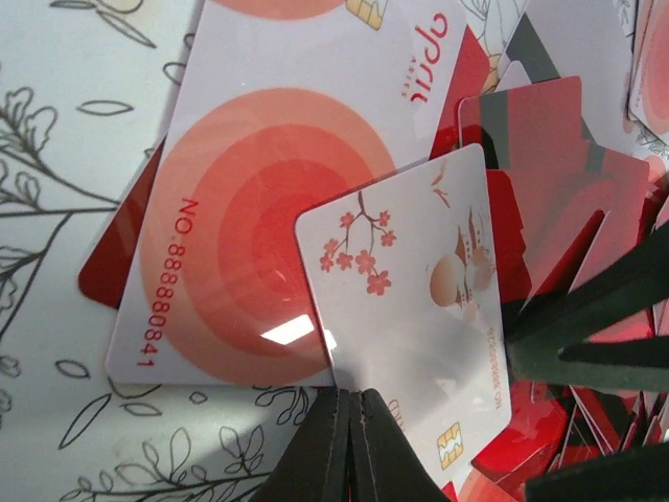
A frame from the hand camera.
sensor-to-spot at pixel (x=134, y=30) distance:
6.1 centimeters
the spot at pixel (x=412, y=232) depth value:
9.7 centimeters
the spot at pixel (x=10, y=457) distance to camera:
6.2 centimeters
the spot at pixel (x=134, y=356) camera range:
6.9 centimeters
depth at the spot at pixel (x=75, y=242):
6.2 centimeters
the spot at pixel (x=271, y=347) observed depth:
8.3 centimeters
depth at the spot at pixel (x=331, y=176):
8.4 centimeters
